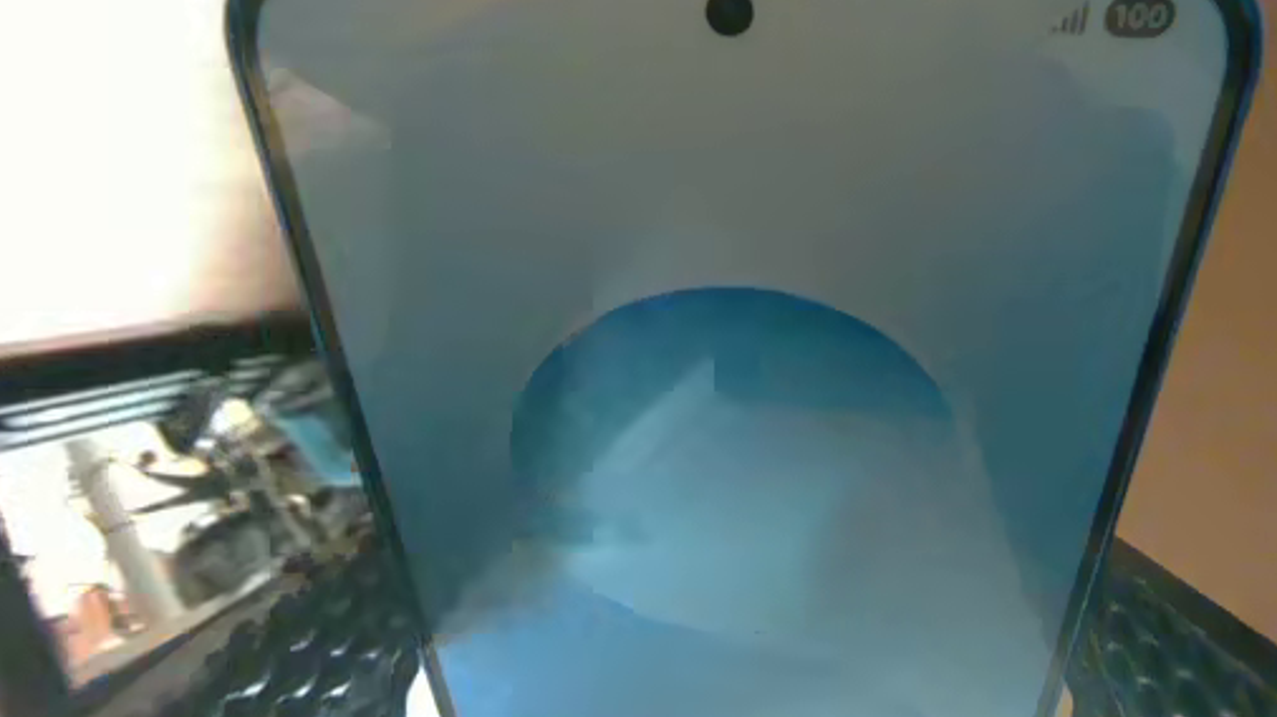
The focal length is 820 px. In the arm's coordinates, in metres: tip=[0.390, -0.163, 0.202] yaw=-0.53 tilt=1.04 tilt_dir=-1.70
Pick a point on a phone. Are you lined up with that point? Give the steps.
Phone: at (745, 195)
Spot straight below the gripper: (749, 571)
Offset right in the picture ≈ 0.019 m
Offset up in the picture ≈ 0.035 m
Picture right, in the arm's axes = (cos(yaw), sin(yaw)) = (cos(-0.53), sin(-0.53)) = (0.863, -0.506)
Picture up, in the arm's axes = (-sin(yaw), cos(yaw)) = (0.506, 0.863)
Move = offset right * picture right + offset up * picture up = 0.019 * (0.863, -0.506) + 0.035 * (0.506, 0.863) = (0.034, 0.021) m
New position = tip + move = (0.390, -0.163) + (0.034, 0.021) = (0.424, -0.142) m
Distance to move = sqrt(0.034^2 + 0.021^2) = 0.040 m
Lined up (within 0.02 m)? 0.040 >= 0.02, so no
